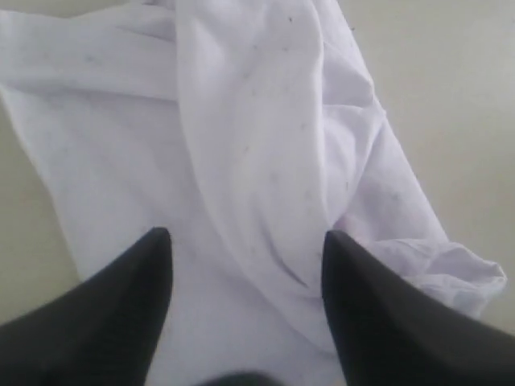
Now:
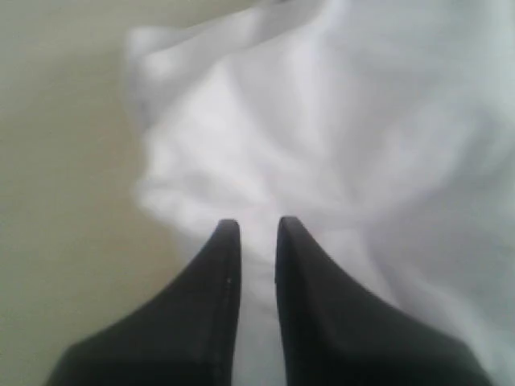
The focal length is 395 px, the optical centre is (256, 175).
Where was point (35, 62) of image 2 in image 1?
out of view
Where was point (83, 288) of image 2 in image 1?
out of view
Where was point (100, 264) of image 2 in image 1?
out of view
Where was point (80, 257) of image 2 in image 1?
out of view
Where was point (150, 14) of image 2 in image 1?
out of view
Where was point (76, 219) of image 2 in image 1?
out of view
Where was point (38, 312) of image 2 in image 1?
out of view
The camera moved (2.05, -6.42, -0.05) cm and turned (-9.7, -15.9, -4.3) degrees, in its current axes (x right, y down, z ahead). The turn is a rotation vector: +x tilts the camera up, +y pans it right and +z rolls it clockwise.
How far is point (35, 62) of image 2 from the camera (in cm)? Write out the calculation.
In image 1: out of view, so can't triangulate
Depth by eye ≈ 27.3 cm
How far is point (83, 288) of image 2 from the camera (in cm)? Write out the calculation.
In image 1: out of view, so can't triangulate
Depth by eye ≈ 28.1 cm
